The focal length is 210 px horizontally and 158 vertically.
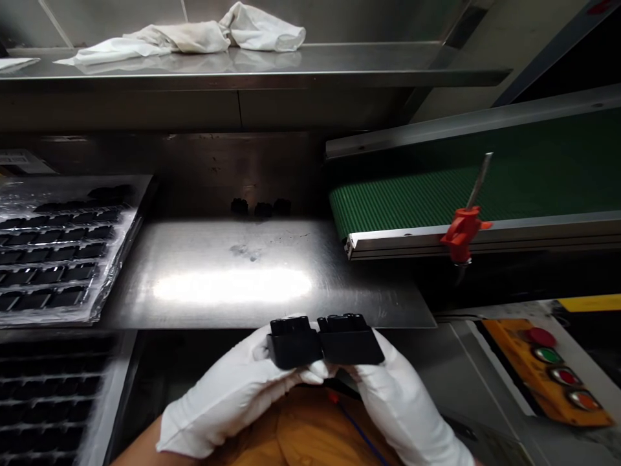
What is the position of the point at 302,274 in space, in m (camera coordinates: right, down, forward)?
(-0.022, 0.135, 0.511)

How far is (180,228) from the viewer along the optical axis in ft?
1.759

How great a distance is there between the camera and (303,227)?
0.611 metres

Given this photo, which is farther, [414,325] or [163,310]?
[414,325]

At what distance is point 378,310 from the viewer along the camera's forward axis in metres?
0.501

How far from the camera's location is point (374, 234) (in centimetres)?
40.6

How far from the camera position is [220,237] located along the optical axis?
537 mm

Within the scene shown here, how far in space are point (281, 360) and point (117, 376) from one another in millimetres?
744

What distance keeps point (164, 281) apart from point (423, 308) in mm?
610

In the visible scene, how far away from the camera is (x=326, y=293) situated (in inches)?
19.51

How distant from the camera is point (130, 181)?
50.2 cm

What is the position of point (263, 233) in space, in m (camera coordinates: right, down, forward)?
(-0.132, 0.004, 0.568)

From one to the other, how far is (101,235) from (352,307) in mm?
619

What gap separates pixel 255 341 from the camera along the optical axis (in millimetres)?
200

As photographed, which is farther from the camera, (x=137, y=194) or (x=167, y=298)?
(x=137, y=194)

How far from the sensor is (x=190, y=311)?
0.397m

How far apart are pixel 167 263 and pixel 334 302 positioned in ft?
1.400

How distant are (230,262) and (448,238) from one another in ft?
1.384

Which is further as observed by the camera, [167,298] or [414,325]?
[414,325]

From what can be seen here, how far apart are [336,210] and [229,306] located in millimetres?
371

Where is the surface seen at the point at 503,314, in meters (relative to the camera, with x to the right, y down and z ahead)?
(0.448, 0.262, 0.624)
